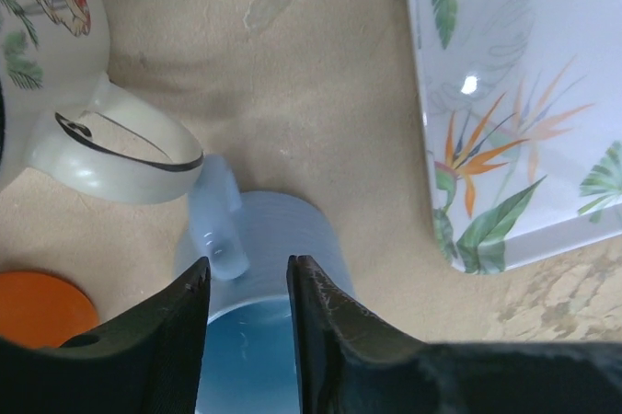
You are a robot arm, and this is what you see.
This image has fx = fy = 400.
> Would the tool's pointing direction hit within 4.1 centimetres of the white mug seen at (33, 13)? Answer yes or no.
No
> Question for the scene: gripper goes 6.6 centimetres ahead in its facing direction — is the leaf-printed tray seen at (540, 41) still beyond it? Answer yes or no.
Yes
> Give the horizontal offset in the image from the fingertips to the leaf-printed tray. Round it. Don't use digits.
Fifteen centimetres right
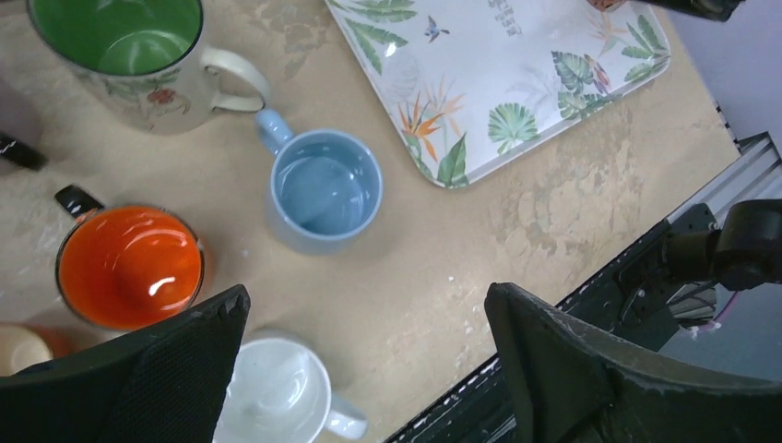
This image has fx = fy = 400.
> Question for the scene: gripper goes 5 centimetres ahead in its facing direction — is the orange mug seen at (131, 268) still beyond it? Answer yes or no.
Yes
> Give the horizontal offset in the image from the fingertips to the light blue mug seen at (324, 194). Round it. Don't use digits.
Six centimetres left
